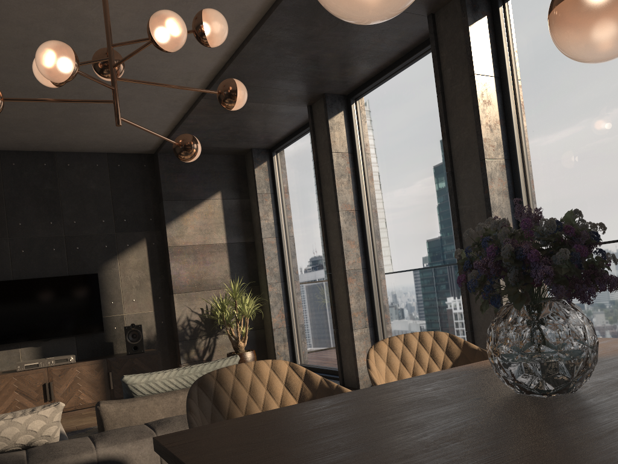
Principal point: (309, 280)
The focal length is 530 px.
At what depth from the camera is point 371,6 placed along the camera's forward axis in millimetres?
933

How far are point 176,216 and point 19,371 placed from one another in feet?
8.36

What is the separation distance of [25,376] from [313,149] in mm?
3870

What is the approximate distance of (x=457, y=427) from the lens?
93 cm

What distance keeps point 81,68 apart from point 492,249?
431 centimetres

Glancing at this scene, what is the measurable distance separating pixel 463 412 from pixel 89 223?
631 cm

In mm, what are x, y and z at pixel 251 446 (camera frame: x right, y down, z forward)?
(-104, 299, 961)

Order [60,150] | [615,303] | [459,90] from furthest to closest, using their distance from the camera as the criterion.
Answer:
1. [60,150]
2. [459,90]
3. [615,303]

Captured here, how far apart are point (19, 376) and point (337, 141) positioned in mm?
4114

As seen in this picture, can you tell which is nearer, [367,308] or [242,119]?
[367,308]

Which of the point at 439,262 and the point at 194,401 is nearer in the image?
the point at 194,401

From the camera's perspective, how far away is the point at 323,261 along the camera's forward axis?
20.7 ft

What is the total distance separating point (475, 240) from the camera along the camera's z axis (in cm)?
112

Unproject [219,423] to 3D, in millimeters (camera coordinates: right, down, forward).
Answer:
(-197, 314, 1172)

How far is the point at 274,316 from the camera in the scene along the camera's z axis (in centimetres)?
704

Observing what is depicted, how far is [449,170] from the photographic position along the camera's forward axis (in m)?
3.99

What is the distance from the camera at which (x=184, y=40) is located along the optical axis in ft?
8.57

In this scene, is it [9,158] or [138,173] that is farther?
[138,173]

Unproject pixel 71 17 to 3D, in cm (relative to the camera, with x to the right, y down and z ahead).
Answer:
(-160, -178, 359)

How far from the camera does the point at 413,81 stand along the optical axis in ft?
15.4

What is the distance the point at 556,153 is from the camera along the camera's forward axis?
3.54m

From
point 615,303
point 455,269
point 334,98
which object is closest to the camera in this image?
point 615,303

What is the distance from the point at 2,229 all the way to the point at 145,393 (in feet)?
15.8
